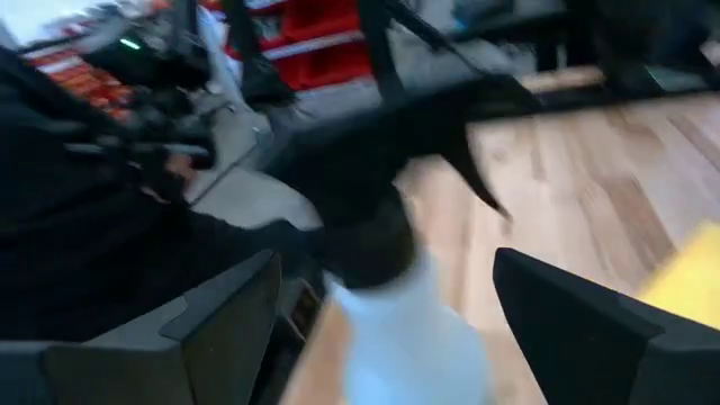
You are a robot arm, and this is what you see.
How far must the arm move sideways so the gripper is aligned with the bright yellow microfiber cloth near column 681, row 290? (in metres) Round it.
I'd say 0.24 metres to the right.
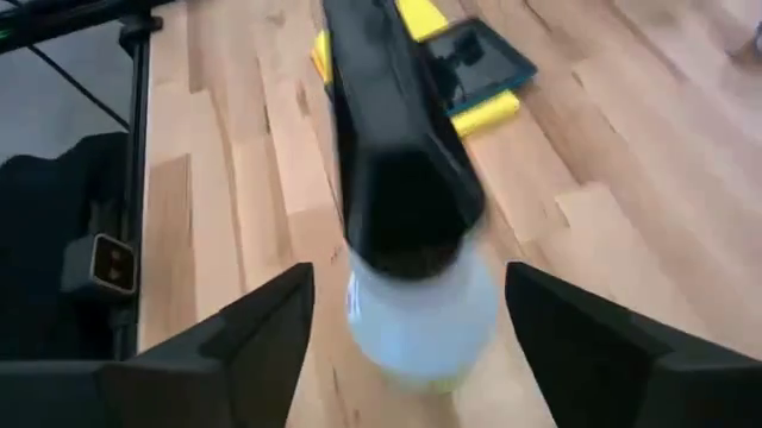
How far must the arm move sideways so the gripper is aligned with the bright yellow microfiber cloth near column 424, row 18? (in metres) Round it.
I'd say 0.04 metres to the right.
